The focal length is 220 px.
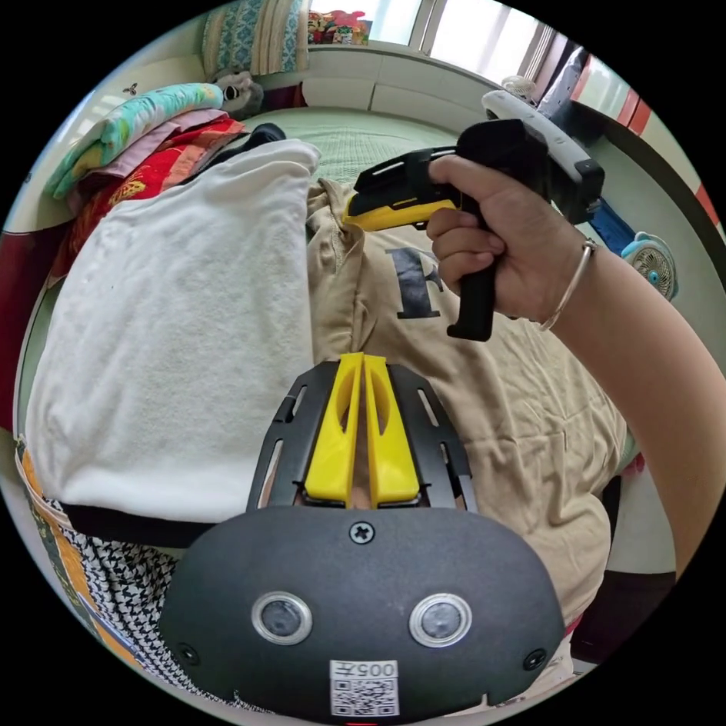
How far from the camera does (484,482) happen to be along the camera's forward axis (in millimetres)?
171

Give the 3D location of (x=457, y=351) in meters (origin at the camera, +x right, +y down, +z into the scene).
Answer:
(0.098, -0.012, 0.210)

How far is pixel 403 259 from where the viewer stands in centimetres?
23.4

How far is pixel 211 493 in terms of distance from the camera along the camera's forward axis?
0.107m

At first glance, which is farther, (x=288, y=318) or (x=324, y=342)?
(x=324, y=342)

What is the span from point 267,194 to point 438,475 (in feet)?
0.677

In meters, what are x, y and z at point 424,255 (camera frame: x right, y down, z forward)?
(0.075, -0.133, 0.243)

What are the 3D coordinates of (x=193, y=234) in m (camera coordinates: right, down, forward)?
(-0.142, -0.108, 0.127)

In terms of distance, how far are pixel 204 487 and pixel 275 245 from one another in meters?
0.172

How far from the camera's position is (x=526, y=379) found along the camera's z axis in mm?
217

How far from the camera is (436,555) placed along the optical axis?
0.039 m

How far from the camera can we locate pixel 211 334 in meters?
0.126

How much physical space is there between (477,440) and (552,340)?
214mm

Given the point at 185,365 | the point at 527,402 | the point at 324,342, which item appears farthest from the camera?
the point at 527,402

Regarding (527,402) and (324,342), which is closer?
(324,342)

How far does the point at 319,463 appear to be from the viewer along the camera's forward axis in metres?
0.069

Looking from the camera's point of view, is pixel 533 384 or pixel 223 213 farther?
pixel 533 384

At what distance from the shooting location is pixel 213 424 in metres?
0.121

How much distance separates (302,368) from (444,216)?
0.137 m

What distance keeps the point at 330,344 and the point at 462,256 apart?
0.123m

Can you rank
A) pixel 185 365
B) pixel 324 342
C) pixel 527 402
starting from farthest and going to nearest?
pixel 527 402 → pixel 324 342 → pixel 185 365

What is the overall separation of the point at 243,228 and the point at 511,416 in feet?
0.995

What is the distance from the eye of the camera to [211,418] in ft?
0.397
